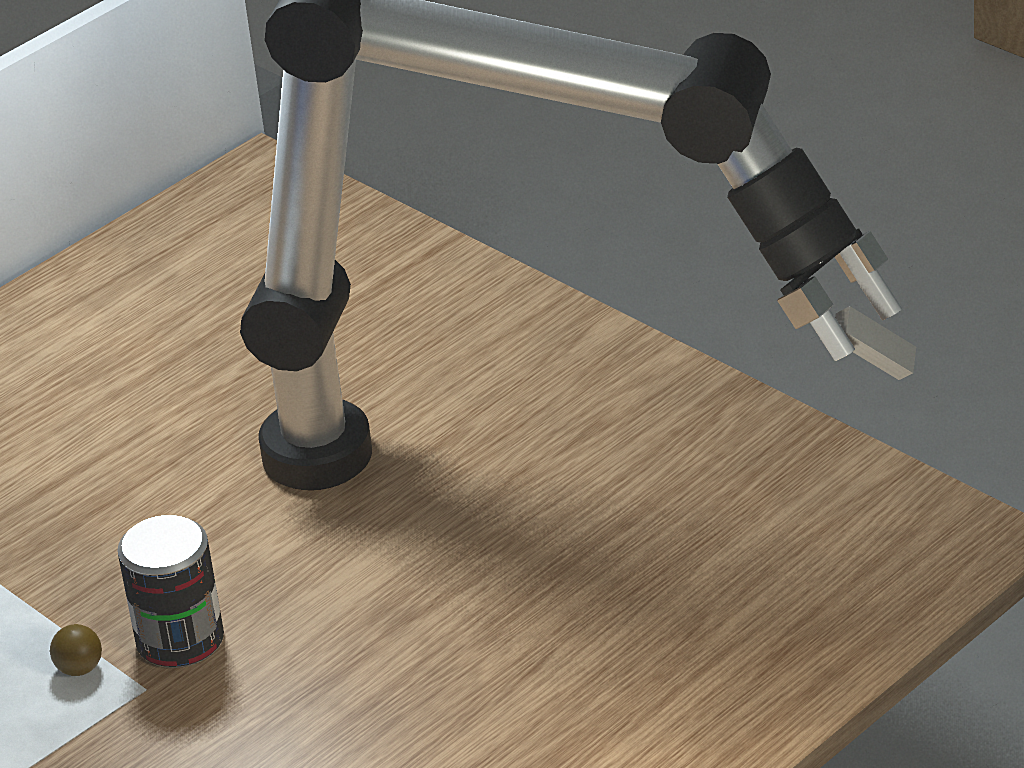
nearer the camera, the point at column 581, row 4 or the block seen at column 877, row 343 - The block seen at column 877, row 343
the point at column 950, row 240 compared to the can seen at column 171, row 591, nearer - The can seen at column 171, row 591
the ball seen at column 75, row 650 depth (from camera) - 267 cm
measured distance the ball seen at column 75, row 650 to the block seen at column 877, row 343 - 70 cm
